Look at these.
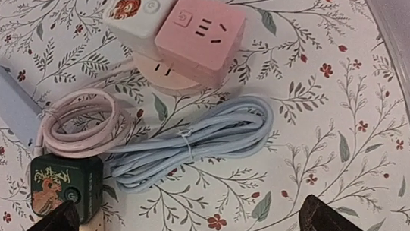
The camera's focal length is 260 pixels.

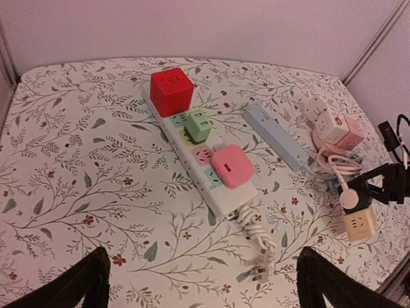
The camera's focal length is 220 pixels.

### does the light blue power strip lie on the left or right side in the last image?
right

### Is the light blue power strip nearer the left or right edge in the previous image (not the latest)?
left

